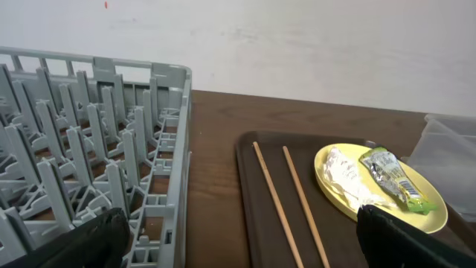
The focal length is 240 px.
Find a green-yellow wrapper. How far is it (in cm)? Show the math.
Location: (377, 159)
Edges: (370, 150), (422, 213)
Size in pixels = √((422 - 370)² + (213 - 150)²) = 82 px
Real size ≈ 12.2 cm
Distance = focal length × real size / size in pixels = 240 × 12.2 / 82 = 35.7 cm
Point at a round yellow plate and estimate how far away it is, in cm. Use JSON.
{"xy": [430, 222], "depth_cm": 31.9}
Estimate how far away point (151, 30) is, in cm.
52.3
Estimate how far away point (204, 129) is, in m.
0.453
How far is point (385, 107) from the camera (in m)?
0.674
